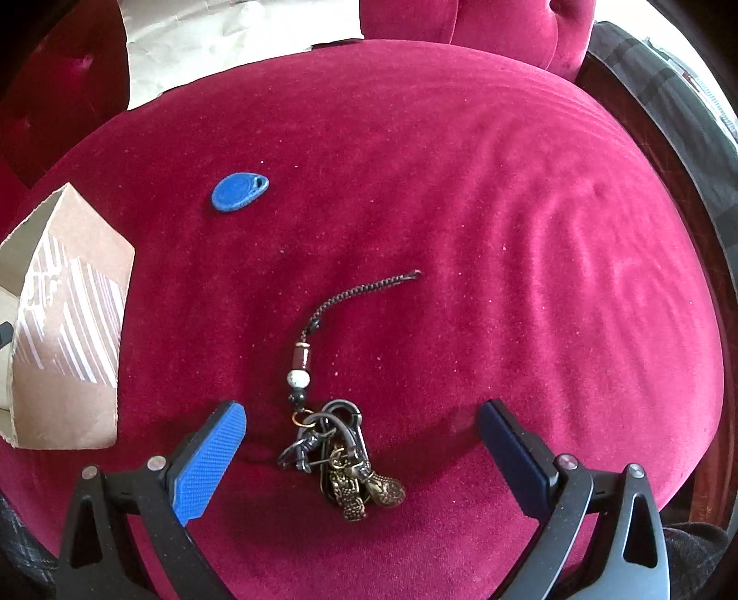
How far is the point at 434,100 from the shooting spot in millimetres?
166

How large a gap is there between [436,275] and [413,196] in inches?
1.85

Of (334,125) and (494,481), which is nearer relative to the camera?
(494,481)

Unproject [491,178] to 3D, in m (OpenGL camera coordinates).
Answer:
(0.077, 0.086, -0.146)

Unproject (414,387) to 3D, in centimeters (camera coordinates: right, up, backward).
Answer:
(2.0, -2.8, -11.3)

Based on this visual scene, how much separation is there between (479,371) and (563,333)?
0.188 feet

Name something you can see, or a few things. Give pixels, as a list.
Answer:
- short chain (344, 457)

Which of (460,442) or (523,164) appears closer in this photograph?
(460,442)

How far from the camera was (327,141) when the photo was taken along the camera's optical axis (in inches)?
5.86

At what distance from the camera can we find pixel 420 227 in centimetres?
13.3

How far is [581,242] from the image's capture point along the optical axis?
0.458 feet

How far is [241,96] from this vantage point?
171 millimetres

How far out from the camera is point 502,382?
11.4 centimetres

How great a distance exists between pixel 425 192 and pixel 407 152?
3.3 centimetres

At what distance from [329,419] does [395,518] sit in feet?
0.172

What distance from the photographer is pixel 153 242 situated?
5.11 inches

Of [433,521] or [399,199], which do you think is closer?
[433,521]

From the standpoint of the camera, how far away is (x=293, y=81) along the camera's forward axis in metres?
0.175
